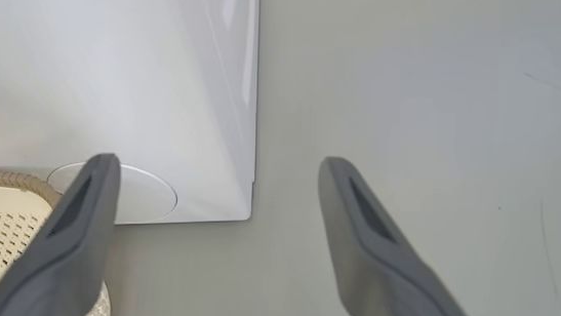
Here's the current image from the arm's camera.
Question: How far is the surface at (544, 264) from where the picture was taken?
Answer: 40.1 cm.

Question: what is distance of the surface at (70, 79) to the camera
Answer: 27.5 cm.

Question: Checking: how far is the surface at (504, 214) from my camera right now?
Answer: 42.5 cm.

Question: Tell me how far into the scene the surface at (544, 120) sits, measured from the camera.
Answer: 46.7 cm.

